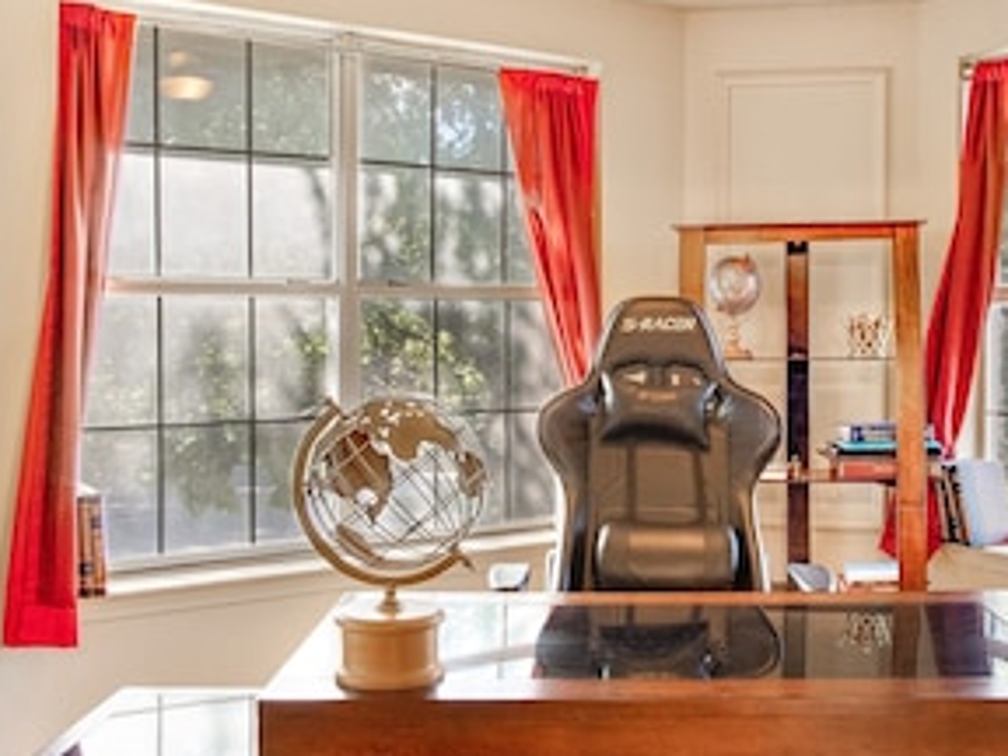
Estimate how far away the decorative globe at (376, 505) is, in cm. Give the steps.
Endpoints: (388, 395), (388, 592)
Real span ≈ 29.9 cm
Span in pixels = 592 − 395 = 197 px
Focal length ≈ 1160 px
Distance from the camera = focal length × real span / span in pixels = 1160 × 29.9 / 197 = 176.1 cm
